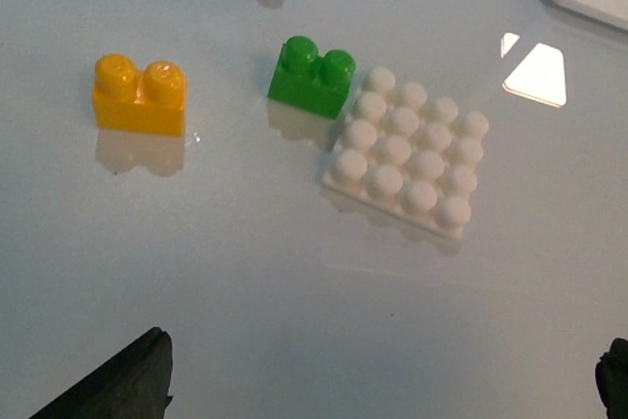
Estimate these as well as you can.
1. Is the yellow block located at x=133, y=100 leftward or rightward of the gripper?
Left
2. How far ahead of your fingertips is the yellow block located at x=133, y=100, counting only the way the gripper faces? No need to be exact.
11in
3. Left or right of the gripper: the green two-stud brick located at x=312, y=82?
Left
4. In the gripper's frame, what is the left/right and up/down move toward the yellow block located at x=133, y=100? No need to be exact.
6in to the left / 1in down
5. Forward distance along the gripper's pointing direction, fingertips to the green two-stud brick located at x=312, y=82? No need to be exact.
14in
